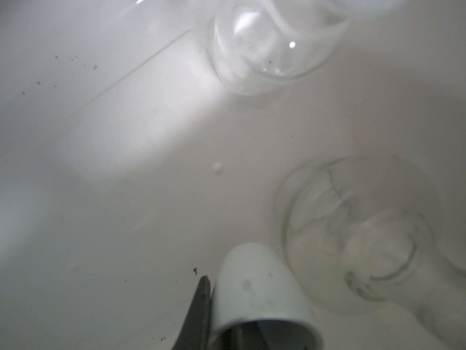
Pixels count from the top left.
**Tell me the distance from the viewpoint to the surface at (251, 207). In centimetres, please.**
14.1

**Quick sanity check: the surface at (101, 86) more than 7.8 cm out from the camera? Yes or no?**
yes

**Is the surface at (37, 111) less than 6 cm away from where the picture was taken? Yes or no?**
no

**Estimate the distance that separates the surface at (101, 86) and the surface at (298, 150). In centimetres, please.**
12.5

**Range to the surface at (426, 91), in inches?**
5.6

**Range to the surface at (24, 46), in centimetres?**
9.2

